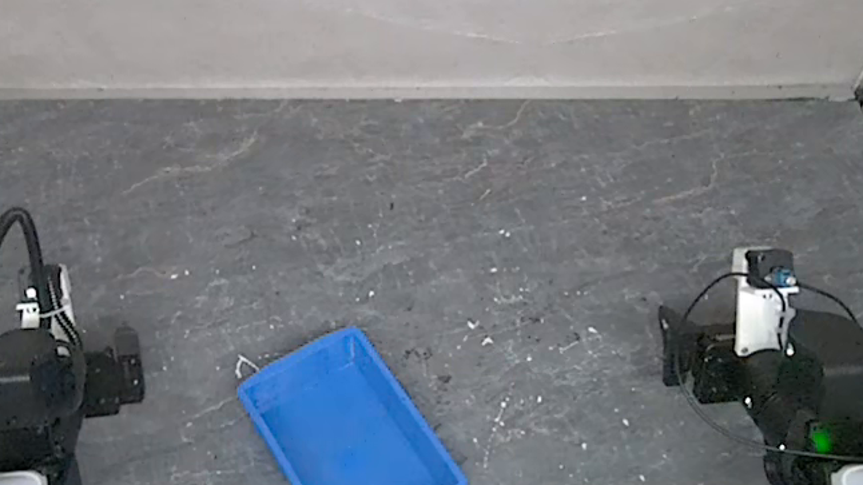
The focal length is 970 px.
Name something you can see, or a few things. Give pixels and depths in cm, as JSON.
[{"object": "blue plastic bin", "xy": [335, 420], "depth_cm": 94.1}]
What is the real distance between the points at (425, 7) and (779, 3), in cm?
42.5
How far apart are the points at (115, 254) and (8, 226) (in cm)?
37.5
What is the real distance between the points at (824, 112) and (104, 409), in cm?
94.1
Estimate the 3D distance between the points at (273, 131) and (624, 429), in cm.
53.8
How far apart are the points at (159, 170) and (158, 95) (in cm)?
13.7
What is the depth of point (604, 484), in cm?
91.7
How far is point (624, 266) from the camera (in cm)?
107.2
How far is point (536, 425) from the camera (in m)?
0.952
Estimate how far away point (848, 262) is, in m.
1.082
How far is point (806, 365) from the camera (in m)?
0.731
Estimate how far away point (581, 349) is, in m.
1.007
